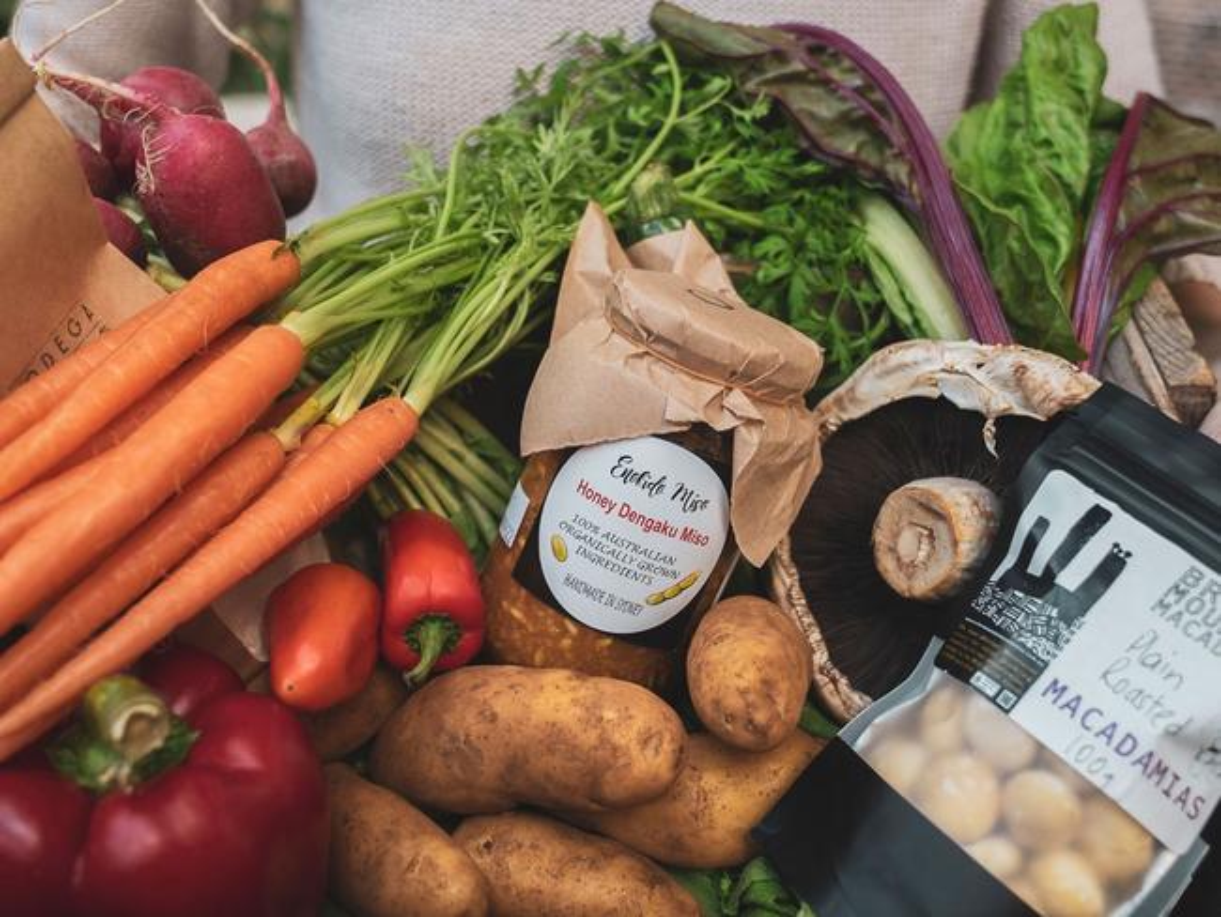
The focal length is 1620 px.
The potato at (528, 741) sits 17.3 inches from the camera.
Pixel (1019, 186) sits 22.2 inches from the camera.
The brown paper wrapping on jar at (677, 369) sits 17.7 inches from the camera.
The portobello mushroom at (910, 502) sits 18.5 inches from the camera.
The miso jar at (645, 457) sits 17.8 inches from the camera.
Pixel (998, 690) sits 17.3 inches from the camera.
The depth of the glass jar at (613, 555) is 18.1 inches.
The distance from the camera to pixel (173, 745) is 15.2 inches.
